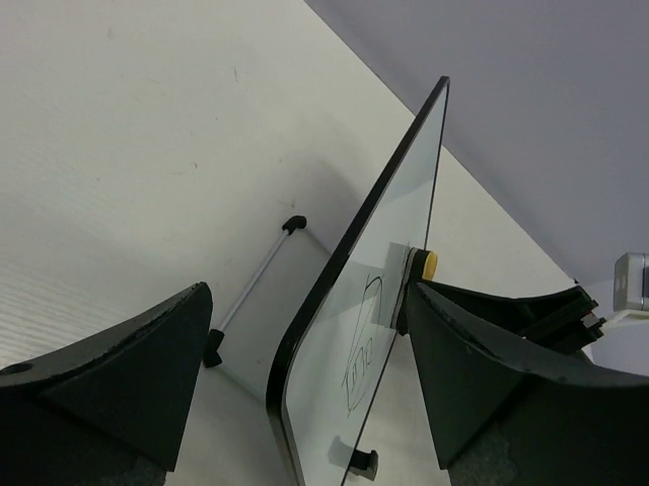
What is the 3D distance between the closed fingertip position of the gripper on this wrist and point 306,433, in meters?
0.057

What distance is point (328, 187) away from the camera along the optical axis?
410mm

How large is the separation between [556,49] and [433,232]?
0.937 feet

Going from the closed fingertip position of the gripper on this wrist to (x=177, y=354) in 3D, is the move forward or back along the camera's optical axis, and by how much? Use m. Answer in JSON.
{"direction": "back", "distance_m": 0.033}

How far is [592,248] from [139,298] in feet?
2.949

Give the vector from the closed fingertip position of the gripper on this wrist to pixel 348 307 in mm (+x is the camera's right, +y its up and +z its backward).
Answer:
(16, -8, -21)

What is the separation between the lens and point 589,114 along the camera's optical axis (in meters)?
0.579

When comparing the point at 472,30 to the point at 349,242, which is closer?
the point at 349,242

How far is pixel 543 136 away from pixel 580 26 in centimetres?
17.4

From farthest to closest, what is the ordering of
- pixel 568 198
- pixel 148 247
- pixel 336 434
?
pixel 568 198
pixel 148 247
pixel 336 434

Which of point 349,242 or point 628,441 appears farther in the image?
point 349,242

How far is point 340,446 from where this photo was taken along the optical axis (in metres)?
0.237

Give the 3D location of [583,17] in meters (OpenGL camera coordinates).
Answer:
(0.316, 0.278, -0.476)

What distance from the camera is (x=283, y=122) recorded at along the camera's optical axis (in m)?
0.393

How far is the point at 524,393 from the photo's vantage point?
6.2 centimetres

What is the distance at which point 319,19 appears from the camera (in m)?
0.495

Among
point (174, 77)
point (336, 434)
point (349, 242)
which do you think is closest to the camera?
point (349, 242)

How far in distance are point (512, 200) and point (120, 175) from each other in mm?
701

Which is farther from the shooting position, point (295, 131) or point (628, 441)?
point (295, 131)

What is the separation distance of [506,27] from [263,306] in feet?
1.553

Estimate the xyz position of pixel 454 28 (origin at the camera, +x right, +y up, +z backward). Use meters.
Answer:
(0.174, 0.288, -0.519)

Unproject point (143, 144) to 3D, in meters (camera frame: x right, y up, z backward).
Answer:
(-0.128, 0.074, -0.284)

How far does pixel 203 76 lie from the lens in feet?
1.119

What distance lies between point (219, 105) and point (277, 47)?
0.418 feet

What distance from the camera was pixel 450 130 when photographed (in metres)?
0.654

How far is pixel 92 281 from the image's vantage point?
235 mm

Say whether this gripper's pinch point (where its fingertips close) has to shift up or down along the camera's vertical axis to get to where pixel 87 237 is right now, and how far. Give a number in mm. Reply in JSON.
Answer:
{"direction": "up", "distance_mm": 23}
